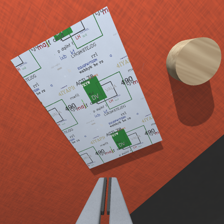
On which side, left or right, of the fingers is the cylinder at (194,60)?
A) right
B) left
A)
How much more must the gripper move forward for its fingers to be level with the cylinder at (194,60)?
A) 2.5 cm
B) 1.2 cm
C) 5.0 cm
C)
